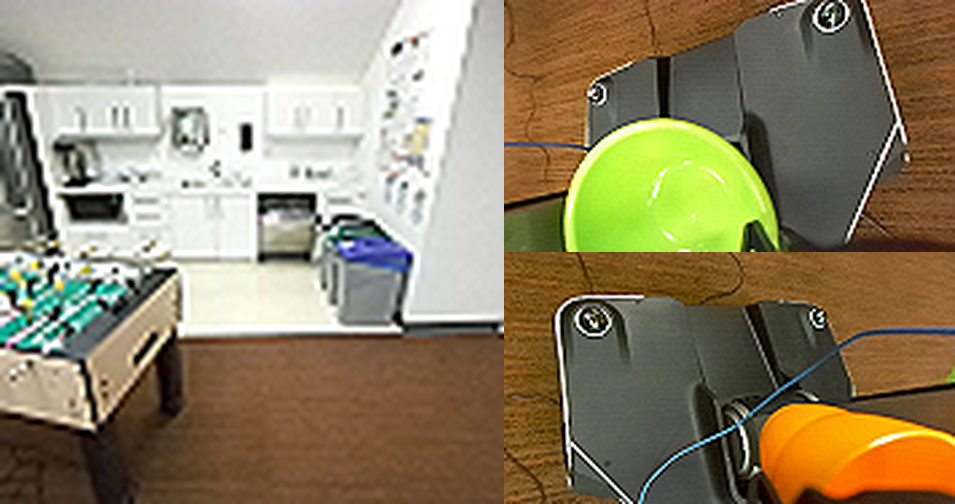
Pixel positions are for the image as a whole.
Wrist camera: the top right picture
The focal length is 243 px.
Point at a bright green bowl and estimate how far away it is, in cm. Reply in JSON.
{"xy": [666, 192], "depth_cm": 15.8}
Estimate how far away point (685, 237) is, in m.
0.15
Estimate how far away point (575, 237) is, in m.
0.14
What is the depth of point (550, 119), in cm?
99.0
